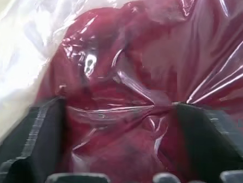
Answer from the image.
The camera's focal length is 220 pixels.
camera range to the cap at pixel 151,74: 10.7 cm
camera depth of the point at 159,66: 10.8 cm
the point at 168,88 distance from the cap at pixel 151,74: 1.1 cm
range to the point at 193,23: 10.8 cm
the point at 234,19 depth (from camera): 10.7 cm
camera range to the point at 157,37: 10.9 cm
